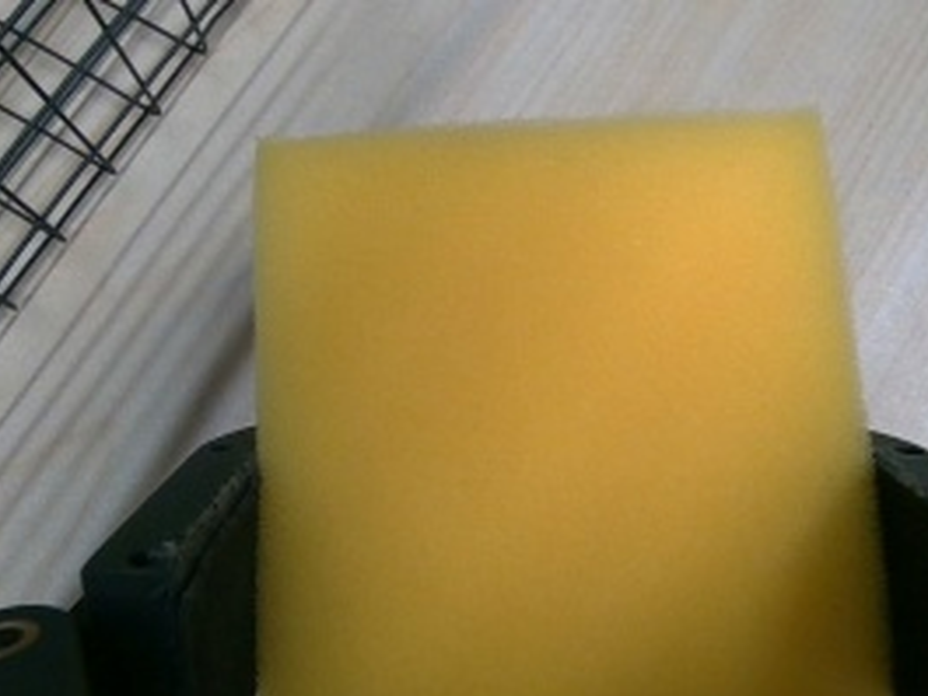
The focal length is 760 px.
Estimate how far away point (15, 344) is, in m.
0.122
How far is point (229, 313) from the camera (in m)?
0.124
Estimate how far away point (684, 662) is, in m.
0.077
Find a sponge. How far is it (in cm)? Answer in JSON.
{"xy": [558, 473], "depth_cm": 8.0}
